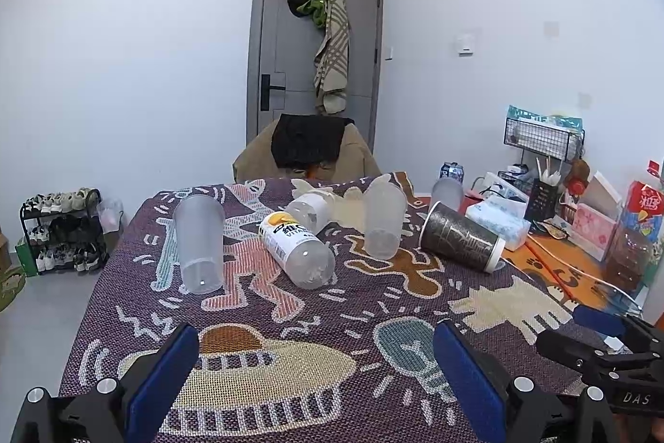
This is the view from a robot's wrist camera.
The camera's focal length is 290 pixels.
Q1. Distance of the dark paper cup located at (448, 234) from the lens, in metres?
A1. approx. 0.438 metres

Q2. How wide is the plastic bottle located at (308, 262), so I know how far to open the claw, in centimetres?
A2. approx. 5.8 centimetres

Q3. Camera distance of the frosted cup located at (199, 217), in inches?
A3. approx. 16.0 inches

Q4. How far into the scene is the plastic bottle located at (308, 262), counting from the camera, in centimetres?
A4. approx. 36.5 centimetres

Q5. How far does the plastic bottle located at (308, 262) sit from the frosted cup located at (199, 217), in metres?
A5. approx. 0.177 metres

